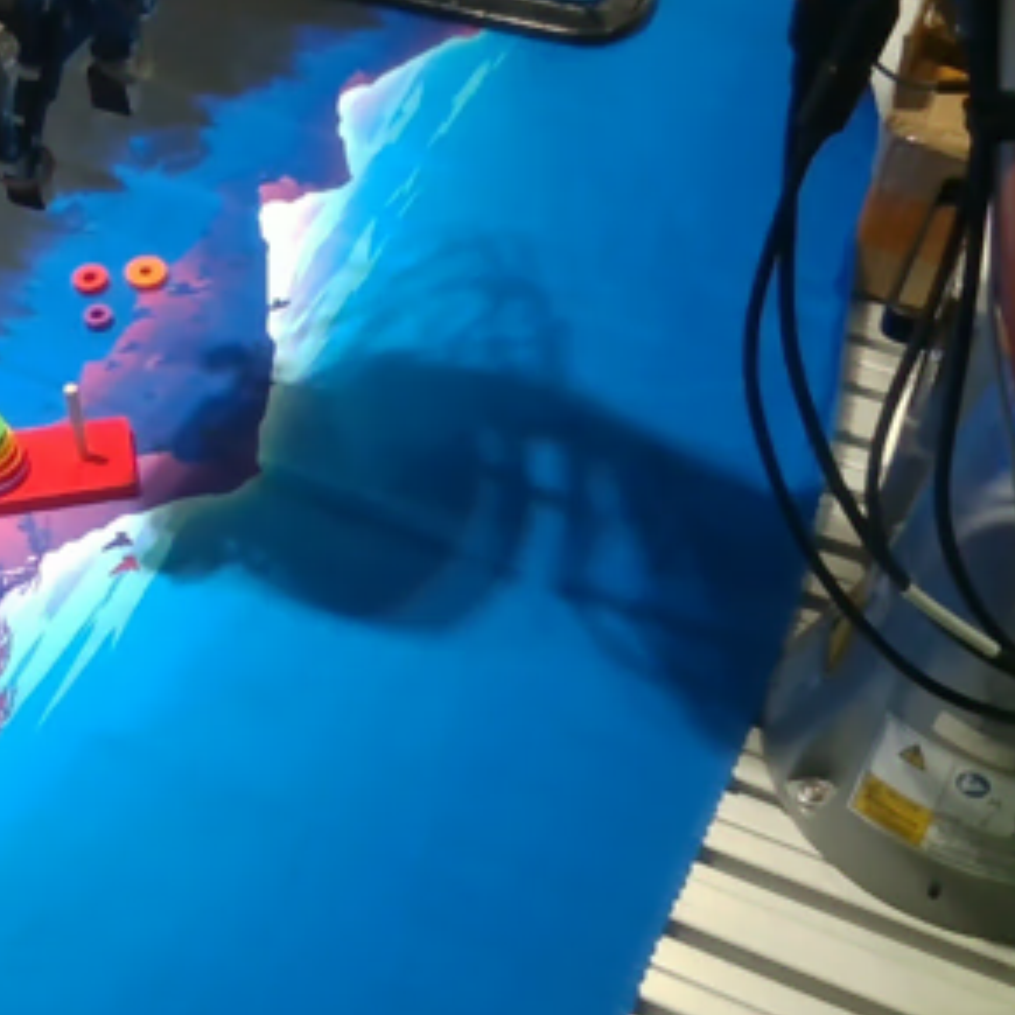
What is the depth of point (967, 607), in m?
0.679
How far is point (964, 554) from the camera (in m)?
0.683
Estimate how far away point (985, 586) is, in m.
0.676
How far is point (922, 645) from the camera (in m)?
0.701
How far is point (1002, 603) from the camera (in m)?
0.671
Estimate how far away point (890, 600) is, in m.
0.713
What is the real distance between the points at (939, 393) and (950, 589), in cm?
9.5
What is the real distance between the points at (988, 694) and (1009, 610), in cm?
4.0
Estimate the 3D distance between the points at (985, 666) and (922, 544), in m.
0.058
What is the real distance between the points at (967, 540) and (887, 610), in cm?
5.1
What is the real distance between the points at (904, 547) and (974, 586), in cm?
3.7
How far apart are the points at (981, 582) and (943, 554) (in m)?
0.020
